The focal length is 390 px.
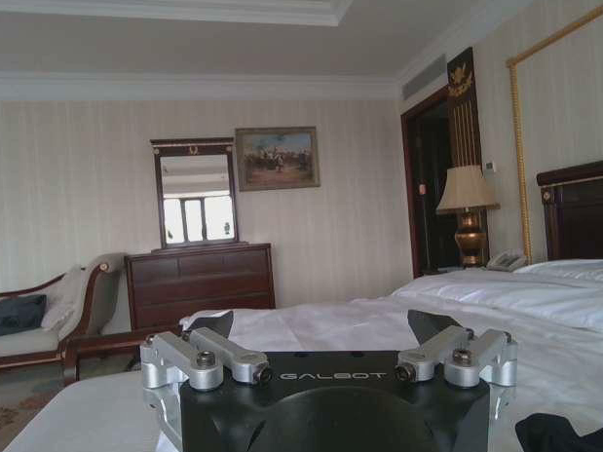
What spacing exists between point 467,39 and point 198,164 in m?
2.480

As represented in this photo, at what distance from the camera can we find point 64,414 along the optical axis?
1176 millimetres

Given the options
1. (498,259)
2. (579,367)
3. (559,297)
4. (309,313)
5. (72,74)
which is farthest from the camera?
(72,74)

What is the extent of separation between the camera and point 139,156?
11.458 feet

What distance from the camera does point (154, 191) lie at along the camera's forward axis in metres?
3.509

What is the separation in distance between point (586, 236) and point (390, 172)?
214.0 cm

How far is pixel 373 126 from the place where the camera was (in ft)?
13.252

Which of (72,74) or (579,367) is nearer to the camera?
(579,367)

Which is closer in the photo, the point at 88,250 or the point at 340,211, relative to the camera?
the point at 88,250

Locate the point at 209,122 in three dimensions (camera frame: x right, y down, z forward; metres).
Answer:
(-0.867, -0.983, 3.649)

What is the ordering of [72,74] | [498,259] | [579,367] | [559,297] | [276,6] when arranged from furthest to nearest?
[72,74] → [276,6] → [498,259] → [559,297] → [579,367]

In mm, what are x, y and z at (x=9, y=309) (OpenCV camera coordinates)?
(-2110, 602, 2742)

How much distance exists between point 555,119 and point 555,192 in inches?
17.26

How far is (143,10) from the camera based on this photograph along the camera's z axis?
2577mm

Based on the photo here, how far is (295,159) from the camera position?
3820 mm

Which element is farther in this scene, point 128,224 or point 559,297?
point 128,224

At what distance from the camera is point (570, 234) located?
2215 mm

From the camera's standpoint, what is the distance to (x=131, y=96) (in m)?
3.494

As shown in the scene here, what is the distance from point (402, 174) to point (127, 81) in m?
2.828

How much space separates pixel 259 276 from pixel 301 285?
69.3 cm

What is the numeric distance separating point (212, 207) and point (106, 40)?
1541 millimetres

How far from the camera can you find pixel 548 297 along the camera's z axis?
1236 mm

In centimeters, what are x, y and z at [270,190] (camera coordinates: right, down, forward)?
(-30.3, -34.5, 375.9)
